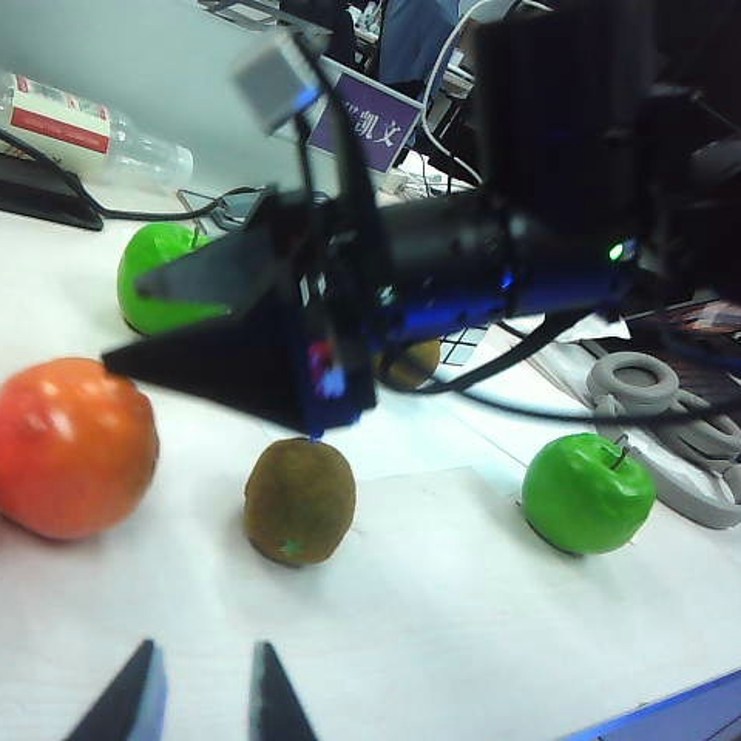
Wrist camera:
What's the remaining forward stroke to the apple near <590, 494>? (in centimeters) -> Approximately 30.2 centimeters
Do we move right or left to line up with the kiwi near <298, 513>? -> Right
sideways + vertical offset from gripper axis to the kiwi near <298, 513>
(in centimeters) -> Right 1.8 centimeters, down 14.5 centimeters
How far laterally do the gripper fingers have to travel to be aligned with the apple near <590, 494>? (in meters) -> Right 0.213 meters
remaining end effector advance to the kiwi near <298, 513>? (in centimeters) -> Approximately 19.9 centimeters
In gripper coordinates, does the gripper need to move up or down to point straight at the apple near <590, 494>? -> Down
